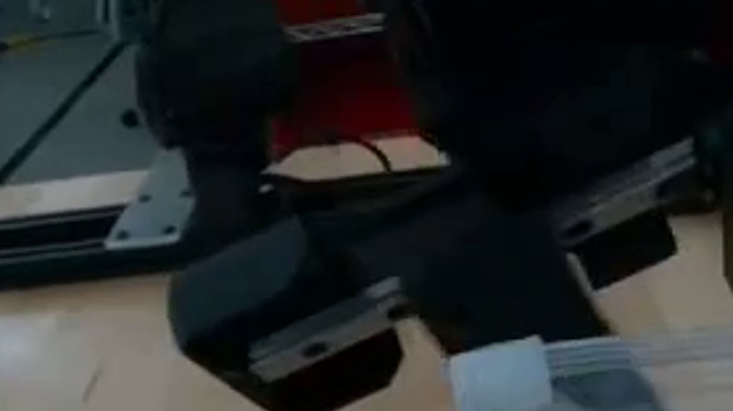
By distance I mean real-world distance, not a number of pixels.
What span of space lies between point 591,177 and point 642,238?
2.2 cm

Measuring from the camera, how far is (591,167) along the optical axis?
0.552 ft

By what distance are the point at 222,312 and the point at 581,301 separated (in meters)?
0.067

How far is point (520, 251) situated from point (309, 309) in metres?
0.041

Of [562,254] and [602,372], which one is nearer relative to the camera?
[602,372]

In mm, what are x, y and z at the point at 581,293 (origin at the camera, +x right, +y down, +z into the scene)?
(40, 16, 155)

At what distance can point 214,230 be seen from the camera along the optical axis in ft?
1.743

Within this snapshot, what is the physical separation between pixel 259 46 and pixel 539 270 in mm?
356

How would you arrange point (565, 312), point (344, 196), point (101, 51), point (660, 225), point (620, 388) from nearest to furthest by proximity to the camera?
1. point (620, 388)
2. point (565, 312)
3. point (660, 225)
4. point (344, 196)
5. point (101, 51)

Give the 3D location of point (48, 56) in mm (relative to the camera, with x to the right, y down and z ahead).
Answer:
(-1494, -688, 4207)

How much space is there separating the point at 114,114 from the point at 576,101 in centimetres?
334.2

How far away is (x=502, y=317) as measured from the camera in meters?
0.156

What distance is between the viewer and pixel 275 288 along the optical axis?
16.2 centimetres

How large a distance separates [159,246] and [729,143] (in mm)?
435

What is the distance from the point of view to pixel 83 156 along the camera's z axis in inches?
116.52

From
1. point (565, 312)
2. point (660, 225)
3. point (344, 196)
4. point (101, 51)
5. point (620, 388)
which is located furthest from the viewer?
point (101, 51)

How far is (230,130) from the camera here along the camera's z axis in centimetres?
51.3

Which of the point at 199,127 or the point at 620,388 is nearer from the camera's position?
the point at 620,388

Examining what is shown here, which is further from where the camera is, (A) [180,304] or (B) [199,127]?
(B) [199,127]

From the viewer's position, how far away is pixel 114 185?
69.0 centimetres

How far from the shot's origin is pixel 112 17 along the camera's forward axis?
3.009 metres

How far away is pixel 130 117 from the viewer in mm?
3284

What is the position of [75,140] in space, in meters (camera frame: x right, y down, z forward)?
(-1.037, -0.221, 3.146)
